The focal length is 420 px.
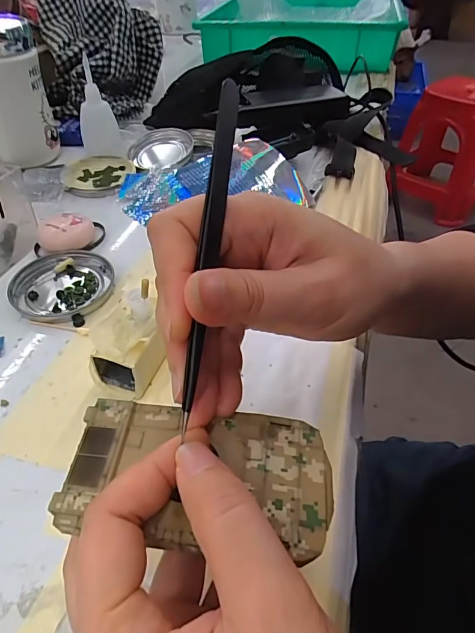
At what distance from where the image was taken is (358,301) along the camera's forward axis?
16.8 centimetres

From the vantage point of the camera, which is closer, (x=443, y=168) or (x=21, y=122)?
(x=21, y=122)

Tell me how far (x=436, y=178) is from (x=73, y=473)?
94.05 inches

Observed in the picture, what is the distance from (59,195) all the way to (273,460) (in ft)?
1.234

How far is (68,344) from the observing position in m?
0.289

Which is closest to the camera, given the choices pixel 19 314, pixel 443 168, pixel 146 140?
pixel 19 314

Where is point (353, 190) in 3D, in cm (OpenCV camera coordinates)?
(11.9, -13.0, 43.5)

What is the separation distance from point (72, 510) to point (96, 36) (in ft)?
2.042

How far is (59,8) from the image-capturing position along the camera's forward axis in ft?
1.888

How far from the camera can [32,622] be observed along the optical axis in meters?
0.178

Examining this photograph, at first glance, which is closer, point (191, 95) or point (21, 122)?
point (21, 122)

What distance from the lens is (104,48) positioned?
534mm

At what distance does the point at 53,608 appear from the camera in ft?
0.596

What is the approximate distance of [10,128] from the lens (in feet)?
1.474

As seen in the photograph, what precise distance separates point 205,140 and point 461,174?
152.1 cm

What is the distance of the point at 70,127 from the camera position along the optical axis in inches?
20.52

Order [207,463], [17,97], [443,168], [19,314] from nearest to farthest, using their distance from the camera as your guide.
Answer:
[207,463] → [19,314] → [17,97] → [443,168]

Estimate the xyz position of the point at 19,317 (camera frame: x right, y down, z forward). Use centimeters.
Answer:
(-16.3, 0.0, 30.3)

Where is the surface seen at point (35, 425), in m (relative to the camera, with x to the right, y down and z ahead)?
(-0.120, 0.065, 0.243)

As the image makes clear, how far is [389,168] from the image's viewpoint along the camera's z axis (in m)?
0.495

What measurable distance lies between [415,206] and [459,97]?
478 mm

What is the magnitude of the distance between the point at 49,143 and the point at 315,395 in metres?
0.426
